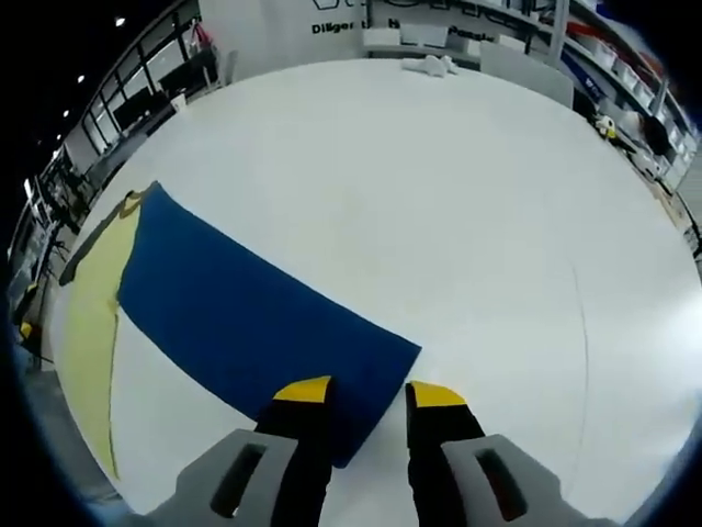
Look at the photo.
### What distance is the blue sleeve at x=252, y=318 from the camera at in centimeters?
~14.0 cm.

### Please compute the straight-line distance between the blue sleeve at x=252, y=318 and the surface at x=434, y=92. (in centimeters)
~46.5 cm.

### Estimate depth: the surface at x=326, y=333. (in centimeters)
~13.5 cm.

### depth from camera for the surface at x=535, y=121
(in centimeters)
~29.3 cm.

